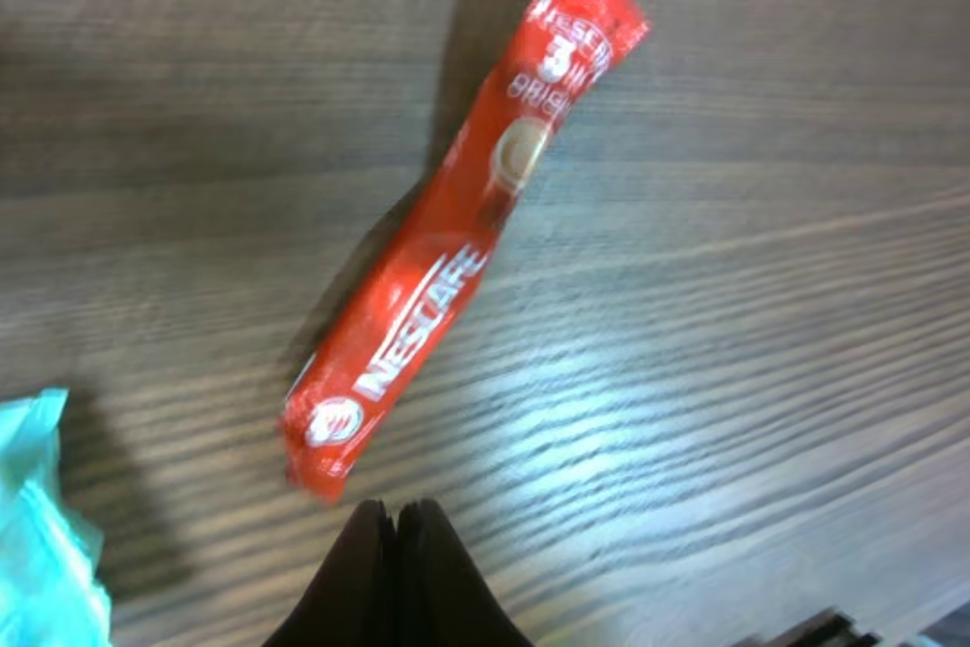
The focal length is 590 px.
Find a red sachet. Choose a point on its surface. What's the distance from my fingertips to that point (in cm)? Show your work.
Where the fingertips would meet: pixel (396, 531), depth ~ 9.5 cm
Red sachet: pixel (577, 35), depth ~ 13.6 cm
Forward = object depth - fingertip depth = 13.6 - 9.5 = 4.1 cm
Right of the fingertips ~ 4.2 cm
Down from the fingertips ~ -10.2 cm
Straight-line distance = sqrt(forward**2 + right**2 + down**2) = sqrt(4.1**2 + 4.2**2 + (-10.2)**2) = 11.8 cm
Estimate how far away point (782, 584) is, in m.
0.277
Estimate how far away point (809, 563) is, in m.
0.281
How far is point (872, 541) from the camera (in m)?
0.300
